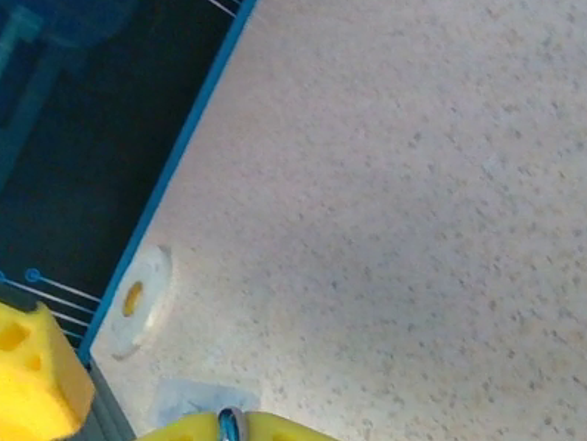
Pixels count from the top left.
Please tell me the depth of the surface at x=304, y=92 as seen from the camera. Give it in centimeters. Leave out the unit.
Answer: 51.7
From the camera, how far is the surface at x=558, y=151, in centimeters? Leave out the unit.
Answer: 28.5
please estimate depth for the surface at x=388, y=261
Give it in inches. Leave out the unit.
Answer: 13.4
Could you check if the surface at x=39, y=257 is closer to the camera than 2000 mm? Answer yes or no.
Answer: Yes
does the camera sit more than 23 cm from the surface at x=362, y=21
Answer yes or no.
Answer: Yes
